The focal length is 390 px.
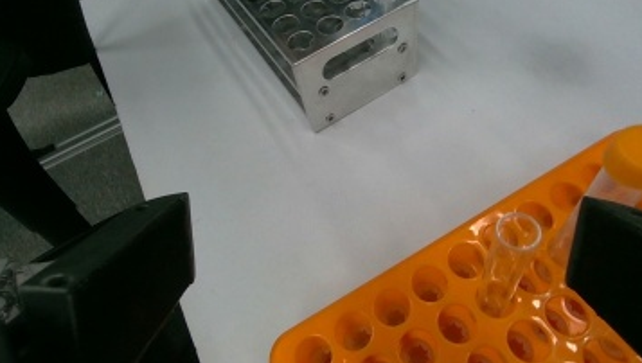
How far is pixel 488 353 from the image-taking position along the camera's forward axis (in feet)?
0.577

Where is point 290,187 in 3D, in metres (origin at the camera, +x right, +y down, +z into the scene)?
(-0.023, 0.005, 0.298)

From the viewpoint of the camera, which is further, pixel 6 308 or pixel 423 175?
pixel 6 308

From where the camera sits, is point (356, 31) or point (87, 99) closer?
point (356, 31)

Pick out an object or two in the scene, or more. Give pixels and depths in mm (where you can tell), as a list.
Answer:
- orange rack [427, 338]: 186 mm
- open clear tube [509, 261]

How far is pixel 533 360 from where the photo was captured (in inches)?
6.74

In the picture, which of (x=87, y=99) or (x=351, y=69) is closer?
(x=351, y=69)

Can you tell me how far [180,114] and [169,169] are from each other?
0.195ft

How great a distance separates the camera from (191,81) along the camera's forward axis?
0.378m

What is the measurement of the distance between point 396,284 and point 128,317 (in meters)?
0.151

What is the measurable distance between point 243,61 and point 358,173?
173mm

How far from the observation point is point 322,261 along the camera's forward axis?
0.866ft

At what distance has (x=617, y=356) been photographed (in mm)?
165

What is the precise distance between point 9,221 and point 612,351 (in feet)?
4.944

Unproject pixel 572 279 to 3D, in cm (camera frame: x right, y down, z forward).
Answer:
(5.8, 2.2, 8.7)

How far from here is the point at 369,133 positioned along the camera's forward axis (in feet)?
1.011

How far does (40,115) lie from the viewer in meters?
1.431

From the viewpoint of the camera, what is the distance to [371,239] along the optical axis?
0.868 feet
